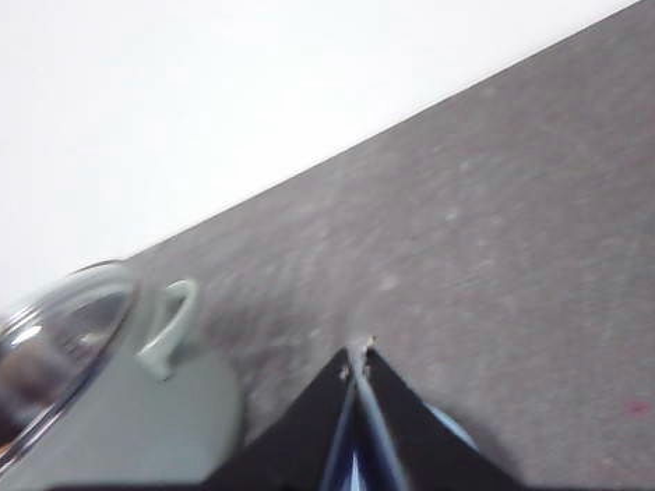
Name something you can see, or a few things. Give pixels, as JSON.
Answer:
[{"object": "plate", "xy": [450, 428]}]

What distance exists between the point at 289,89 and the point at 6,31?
36.8cm

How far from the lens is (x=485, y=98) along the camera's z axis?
0.711 m

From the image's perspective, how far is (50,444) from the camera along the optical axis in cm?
34.8

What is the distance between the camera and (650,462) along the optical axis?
287mm

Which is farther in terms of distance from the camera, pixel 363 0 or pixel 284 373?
pixel 363 0

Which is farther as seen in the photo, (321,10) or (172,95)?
(172,95)

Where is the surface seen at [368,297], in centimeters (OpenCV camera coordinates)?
(3.4, 4.4, 52.9)

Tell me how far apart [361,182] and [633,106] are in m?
0.301

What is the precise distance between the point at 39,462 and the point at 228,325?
0.295 meters

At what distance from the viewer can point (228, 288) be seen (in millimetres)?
700

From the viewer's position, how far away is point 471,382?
388 millimetres

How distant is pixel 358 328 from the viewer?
1.648 ft

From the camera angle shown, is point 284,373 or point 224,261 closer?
point 284,373

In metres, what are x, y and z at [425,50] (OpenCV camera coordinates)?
(0.118, -0.236, 0.756)

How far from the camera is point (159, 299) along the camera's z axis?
1.445 ft

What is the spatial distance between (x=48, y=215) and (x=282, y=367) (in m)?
0.624

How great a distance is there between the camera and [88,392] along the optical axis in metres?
0.364
